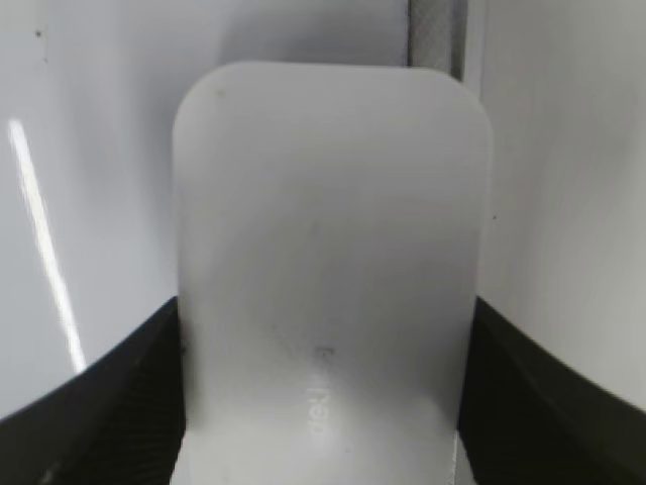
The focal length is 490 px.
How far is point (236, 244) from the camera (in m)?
0.10
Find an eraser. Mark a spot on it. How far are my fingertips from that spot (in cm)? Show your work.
Where the fingertips would meet: at (320, 328), depth ~ 12.1 cm
Eraser: at (327, 264), depth ~ 10.2 cm
Forward = object depth - fingertip depth = 10.2 - 12.1 = -1.9 cm
Right of the fingertips ~ 0.2 cm
Down from the fingertips ~ -1.7 cm
Total distance = sqrt(forward**2 + right**2 + down**2) = sqrt((-1.9)**2 + 0.2**2 + (-1.7)**2) = 2.6 cm
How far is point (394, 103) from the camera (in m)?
0.10
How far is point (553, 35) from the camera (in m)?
0.13
